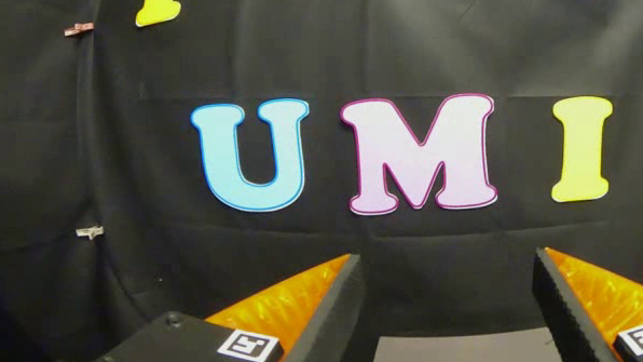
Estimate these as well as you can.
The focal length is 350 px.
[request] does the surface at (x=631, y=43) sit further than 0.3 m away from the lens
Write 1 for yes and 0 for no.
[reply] 1
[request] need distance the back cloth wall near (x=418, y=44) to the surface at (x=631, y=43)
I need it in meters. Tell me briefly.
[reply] The distance is about 0.574 m.
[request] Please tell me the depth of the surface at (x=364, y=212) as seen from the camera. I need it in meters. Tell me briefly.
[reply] About 0.844 m.
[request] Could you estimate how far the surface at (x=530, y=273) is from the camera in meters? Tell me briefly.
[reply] 0.767 m.
